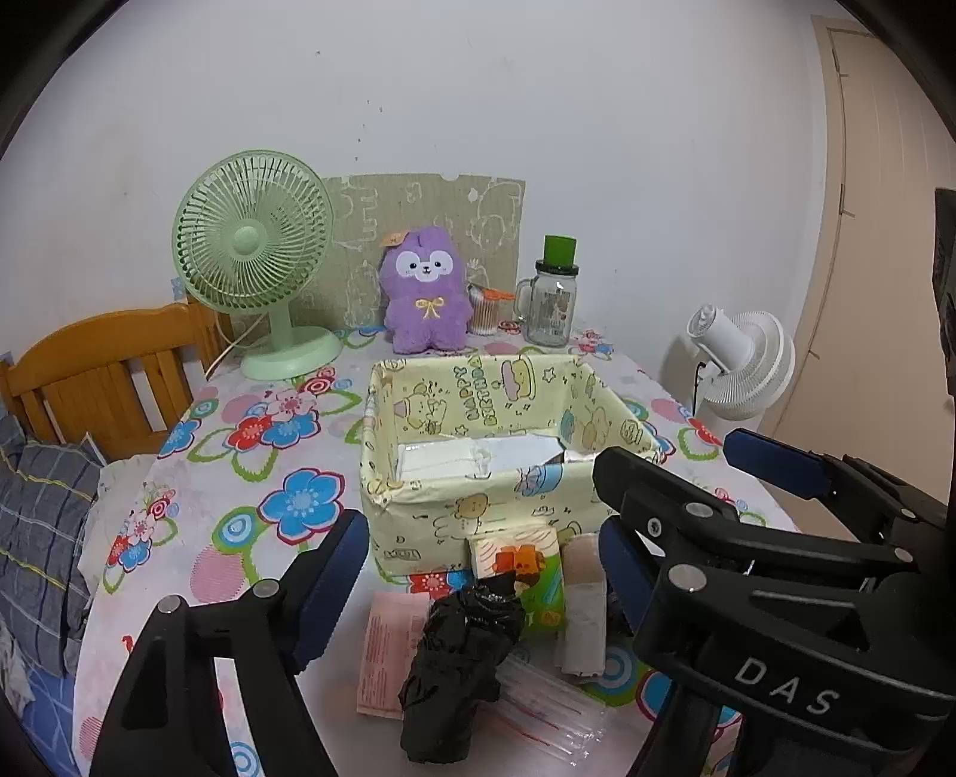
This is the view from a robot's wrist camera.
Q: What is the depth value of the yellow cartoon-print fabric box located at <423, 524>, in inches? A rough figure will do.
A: 8 inches
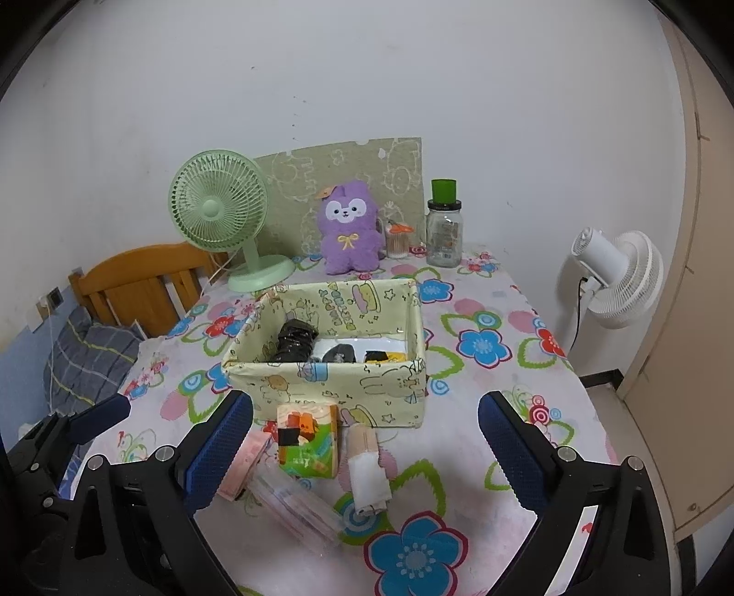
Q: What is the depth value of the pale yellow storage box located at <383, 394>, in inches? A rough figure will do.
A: 10 inches
